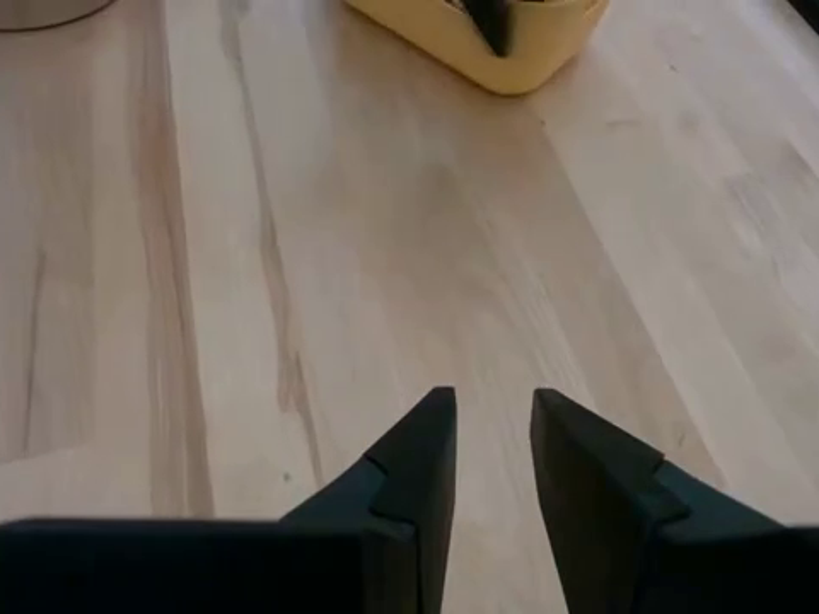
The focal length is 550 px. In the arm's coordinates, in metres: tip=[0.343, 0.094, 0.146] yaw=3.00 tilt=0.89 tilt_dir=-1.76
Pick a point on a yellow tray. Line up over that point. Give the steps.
Yellow tray: at (553, 24)
Where the gripper would land: (446, 526)
Error right in the image ≈ 0.062 m
Error up in the image ≈ 0.288 m
Image right, in the arm's axes = (cos(yaw), sin(yaw)) = (cos(3.00), sin(3.00)) = (-0.990, 0.141)
Image up, in the arm's axes = (-sin(yaw), cos(yaw)) = (-0.141, -0.990)
Move = error right · image right + error up · image up = 0.062 · (-0.990, 0.141) + 0.288 · (-0.141, -0.990) = (-0.102, -0.276) m
New position = tip + move = (0.343, 0.094) + (-0.102, -0.276) = (0.241, -0.182) m
Distance to move = √((-0.102)² + (-0.276)²) = 0.294 m
Lined up to begin with (within 0.02 m)? 0.294 ≥ 0.02, so no
